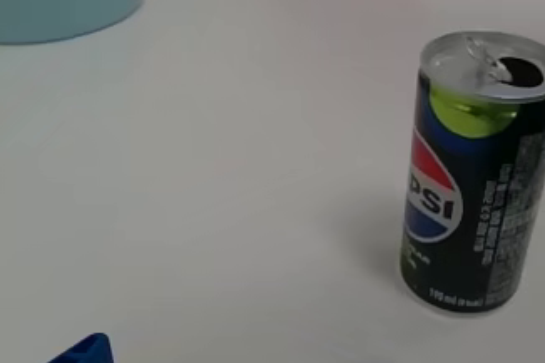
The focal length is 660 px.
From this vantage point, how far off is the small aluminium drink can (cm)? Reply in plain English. Roughly 23.0cm.
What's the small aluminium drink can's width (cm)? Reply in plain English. About 5.0cm.
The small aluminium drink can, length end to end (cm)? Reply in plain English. Maybe 11.4cm.
